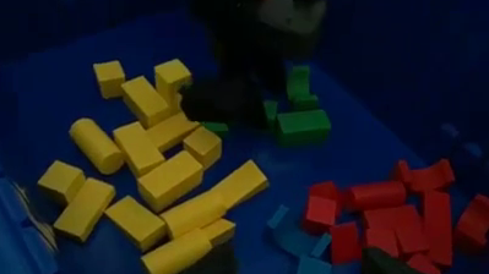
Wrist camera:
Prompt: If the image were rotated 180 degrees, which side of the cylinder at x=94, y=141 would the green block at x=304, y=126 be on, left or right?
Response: left

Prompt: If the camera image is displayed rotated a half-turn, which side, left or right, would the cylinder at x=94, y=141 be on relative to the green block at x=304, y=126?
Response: right

